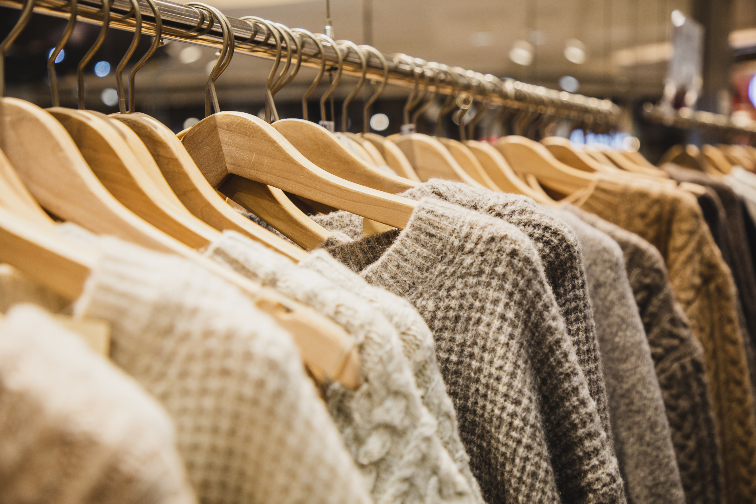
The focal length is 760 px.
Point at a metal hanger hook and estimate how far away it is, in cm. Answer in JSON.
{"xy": [358, 82], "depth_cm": 98.0}
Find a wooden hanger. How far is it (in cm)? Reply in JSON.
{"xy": [542, 165], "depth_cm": 112.1}
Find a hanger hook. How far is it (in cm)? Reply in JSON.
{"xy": [276, 63], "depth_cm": 79.9}
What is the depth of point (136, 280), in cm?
47.1
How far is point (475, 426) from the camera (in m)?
0.654
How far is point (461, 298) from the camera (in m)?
0.656
